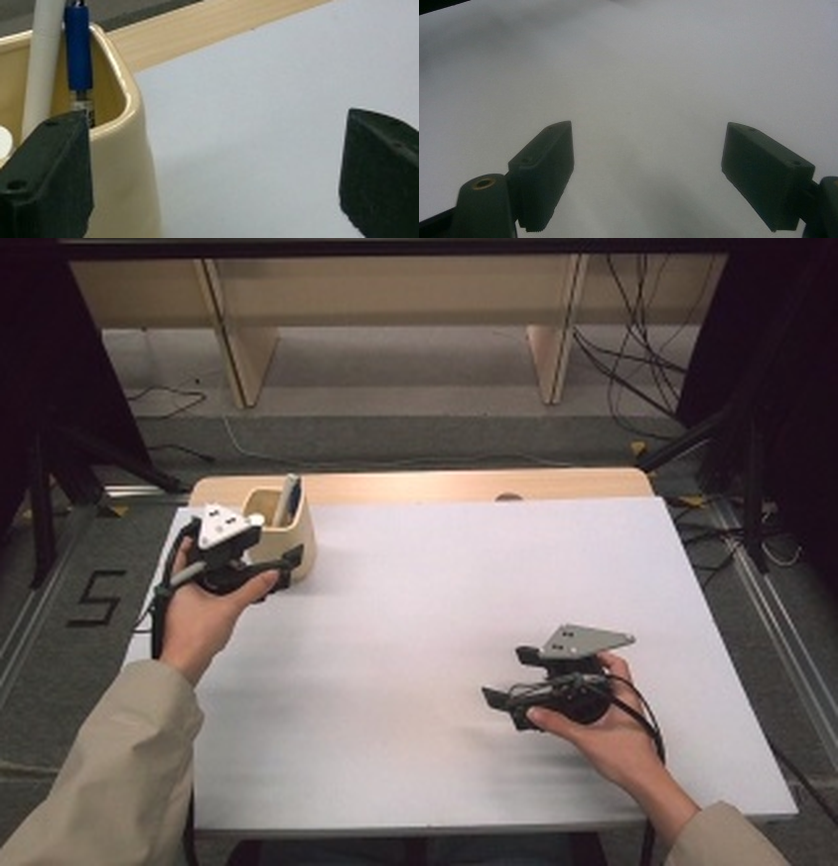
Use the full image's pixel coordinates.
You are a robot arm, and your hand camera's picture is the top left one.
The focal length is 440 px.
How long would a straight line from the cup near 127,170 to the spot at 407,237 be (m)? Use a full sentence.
The cup near 127,170 and the spot at 407,237 are 0.113 metres apart.
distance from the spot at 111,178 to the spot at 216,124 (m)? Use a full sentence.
A string stretched from the spot at 111,178 to the spot at 216,124 would measure 0.153 metres.
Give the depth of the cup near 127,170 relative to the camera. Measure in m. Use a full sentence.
The z-distance from the camera to the cup near 127,170 is 0.172 metres.
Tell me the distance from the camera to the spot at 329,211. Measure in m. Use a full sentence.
The distance between the lens and the spot at 329,211 is 0.266 metres.
